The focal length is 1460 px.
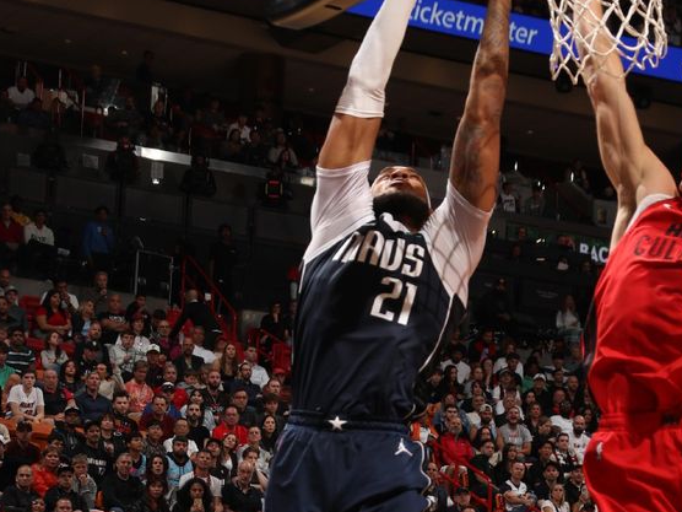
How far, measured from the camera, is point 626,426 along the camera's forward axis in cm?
408

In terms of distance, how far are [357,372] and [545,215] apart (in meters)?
18.4

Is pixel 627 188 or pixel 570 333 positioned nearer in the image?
pixel 627 188

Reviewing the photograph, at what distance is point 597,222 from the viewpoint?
887 inches

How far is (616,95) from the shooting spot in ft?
14.8

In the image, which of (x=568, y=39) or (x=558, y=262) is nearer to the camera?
(x=568, y=39)

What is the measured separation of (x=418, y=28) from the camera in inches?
847

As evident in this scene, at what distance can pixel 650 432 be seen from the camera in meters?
4.03

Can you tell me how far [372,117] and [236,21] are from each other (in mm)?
18549

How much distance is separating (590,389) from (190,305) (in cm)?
1292

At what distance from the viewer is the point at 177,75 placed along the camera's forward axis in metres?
23.8

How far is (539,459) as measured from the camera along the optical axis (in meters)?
15.1

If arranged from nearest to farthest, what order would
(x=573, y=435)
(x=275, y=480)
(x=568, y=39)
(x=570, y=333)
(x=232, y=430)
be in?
(x=275, y=480) → (x=568, y=39) → (x=232, y=430) → (x=573, y=435) → (x=570, y=333)

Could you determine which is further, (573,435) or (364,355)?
(573,435)

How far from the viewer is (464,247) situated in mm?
4192

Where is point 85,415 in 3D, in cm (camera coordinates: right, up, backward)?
(-230, -143, -1325)

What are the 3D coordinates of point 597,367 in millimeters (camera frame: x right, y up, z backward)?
(728, -316, -4126)

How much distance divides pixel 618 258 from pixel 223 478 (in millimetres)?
8828

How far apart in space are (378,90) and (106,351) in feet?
36.1

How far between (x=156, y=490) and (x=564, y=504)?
432cm

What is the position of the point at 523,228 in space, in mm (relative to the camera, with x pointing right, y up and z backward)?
(2671, 395, -21323)

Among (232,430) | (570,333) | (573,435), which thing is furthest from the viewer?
(570,333)

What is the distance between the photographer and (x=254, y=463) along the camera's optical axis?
12633 millimetres
